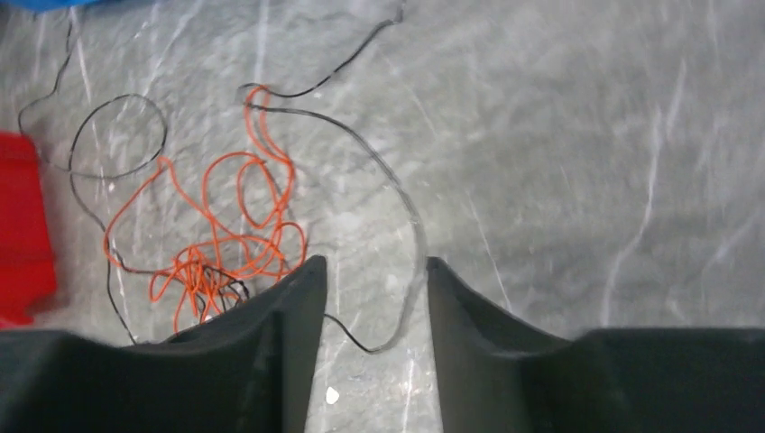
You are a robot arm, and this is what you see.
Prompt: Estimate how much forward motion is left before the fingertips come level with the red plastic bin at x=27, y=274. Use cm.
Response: 8.6 centimetres

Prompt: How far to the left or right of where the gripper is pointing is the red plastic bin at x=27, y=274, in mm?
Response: 295 millimetres to the left

